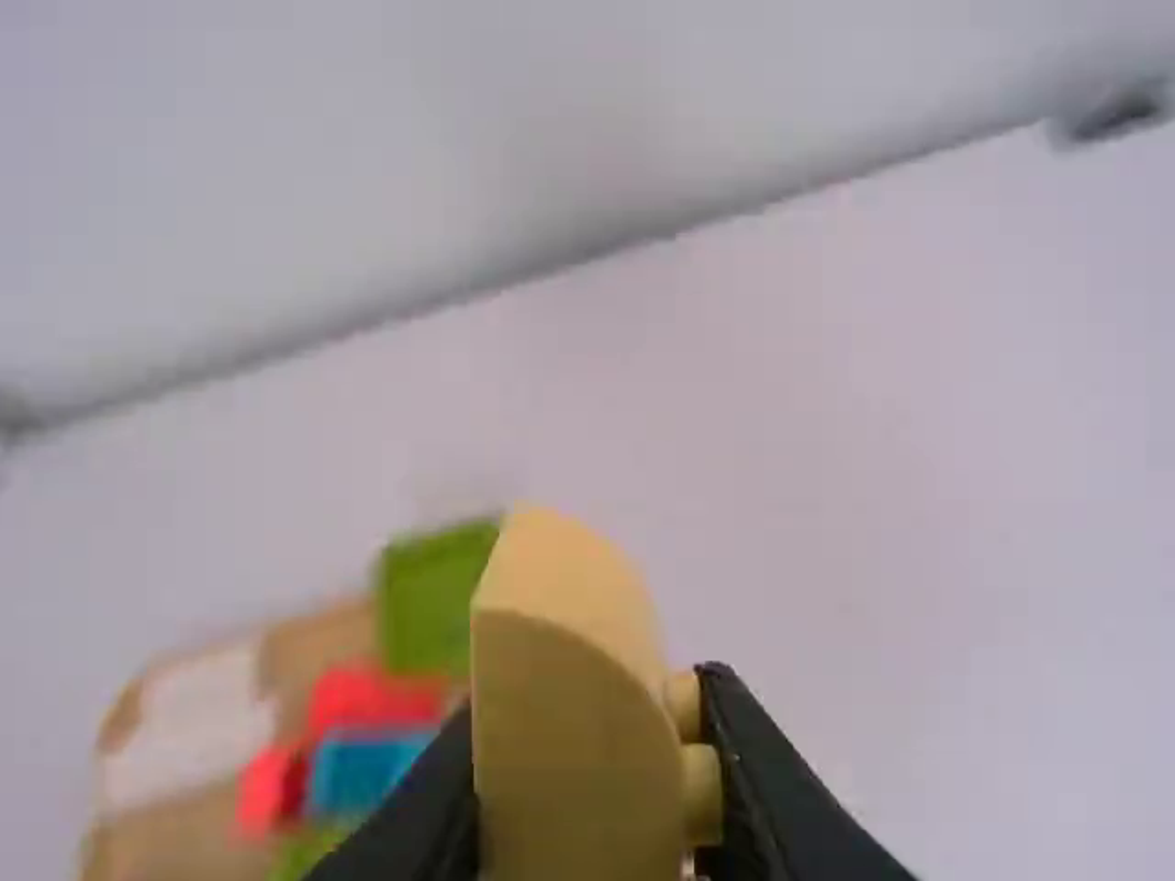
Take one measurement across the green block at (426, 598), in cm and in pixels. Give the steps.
Real size ≈ 6.7 cm
Edges: (410, 674), (441, 529)
Size in the image = sqrt((441 - 410)^2 + (674 - 529)^2) = 148 px
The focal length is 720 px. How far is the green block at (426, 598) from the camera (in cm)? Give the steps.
Distance from the camera = focal length * real size / size in the image = 720 * 6.7 / 148 = 32.6 cm
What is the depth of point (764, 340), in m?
0.409
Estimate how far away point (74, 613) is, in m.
0.428
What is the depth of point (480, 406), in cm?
43.2
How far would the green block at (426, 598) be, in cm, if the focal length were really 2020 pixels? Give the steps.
Distance from the camera = focal length * real size / size in the image = 2020 * 6.7 / 148 = 91.4 cm
